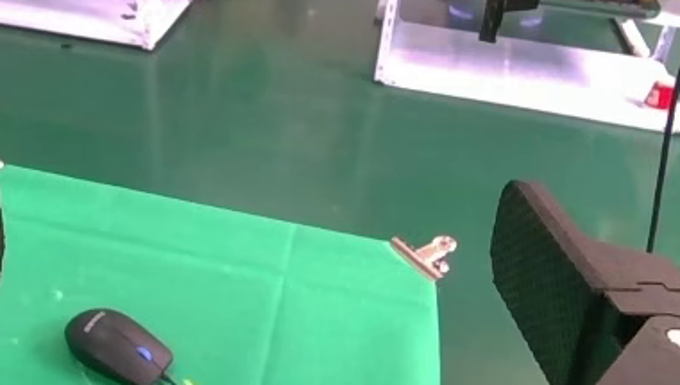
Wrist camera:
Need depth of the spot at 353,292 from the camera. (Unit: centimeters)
Estimated at 81.5 centimeters.

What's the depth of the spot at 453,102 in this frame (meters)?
About 2.530 meters.

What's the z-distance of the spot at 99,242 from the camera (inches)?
It's 31.7 inches away.

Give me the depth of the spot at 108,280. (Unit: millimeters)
766 millimeters from the camera.

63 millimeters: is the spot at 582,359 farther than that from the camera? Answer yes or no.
Yes.

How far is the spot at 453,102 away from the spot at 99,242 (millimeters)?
About 1858 millimeters apart.

